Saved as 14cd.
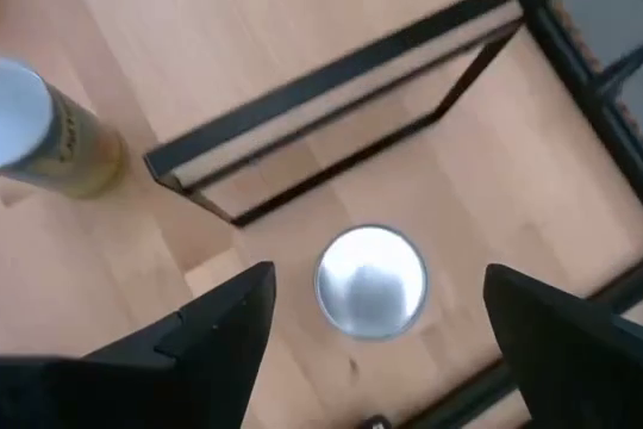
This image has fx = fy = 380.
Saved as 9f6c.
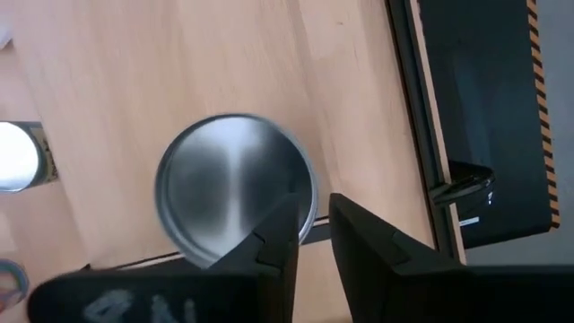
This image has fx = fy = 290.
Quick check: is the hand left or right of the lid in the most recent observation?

Right

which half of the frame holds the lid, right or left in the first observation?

Left

